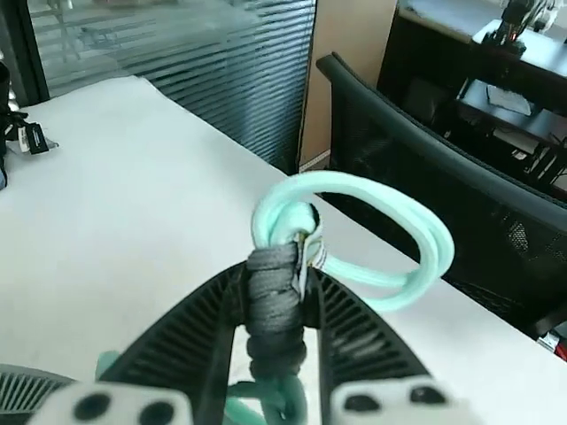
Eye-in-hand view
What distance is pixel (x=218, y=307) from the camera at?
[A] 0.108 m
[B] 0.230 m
A
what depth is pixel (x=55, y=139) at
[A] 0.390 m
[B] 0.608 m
B
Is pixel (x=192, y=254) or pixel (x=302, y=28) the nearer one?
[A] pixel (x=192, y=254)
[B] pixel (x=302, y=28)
A
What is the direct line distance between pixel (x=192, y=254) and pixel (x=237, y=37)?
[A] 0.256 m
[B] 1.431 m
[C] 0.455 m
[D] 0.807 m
D
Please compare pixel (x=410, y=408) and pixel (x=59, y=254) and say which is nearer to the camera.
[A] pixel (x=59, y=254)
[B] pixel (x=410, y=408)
B
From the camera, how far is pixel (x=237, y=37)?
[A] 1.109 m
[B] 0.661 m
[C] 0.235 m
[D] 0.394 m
A
